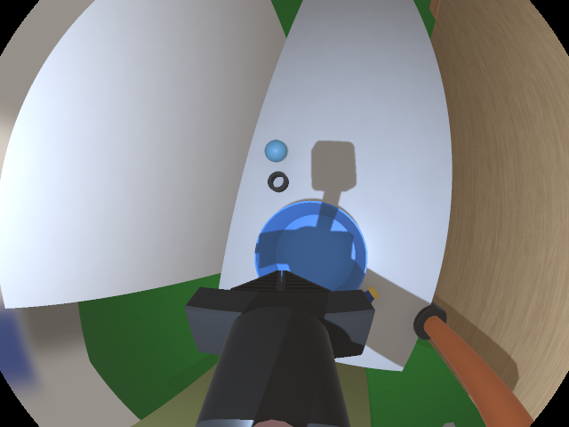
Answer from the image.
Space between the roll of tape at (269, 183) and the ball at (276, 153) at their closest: 1 inch
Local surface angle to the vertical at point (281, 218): 10 deg
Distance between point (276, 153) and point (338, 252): 11 inches
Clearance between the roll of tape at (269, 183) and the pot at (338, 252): 3 inches
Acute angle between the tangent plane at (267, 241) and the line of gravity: 10 deg
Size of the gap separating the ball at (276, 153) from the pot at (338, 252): 5 inches
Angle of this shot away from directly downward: 17 deg
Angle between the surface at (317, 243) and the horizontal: 0 deg
